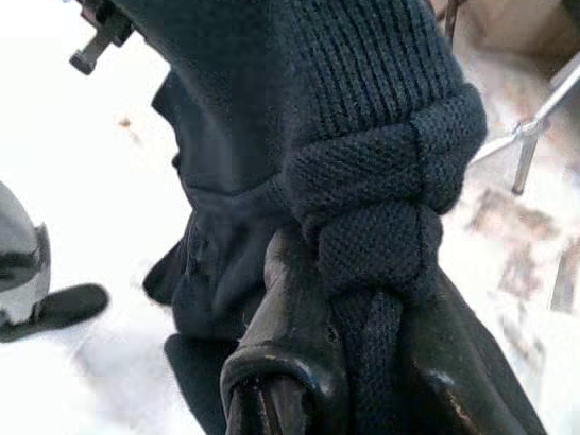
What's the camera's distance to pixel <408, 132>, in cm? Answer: Its depth is about 6.0 cm.
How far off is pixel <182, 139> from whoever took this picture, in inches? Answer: Estimated at 7.1 in.
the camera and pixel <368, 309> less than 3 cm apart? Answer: no
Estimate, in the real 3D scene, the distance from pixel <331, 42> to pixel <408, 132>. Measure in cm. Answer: Just about 1.7 cm.
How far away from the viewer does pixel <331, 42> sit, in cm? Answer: Pixel <331, 42> sits about 6.3 cm away.
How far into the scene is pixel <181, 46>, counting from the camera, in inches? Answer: Looks like 3.4 in.
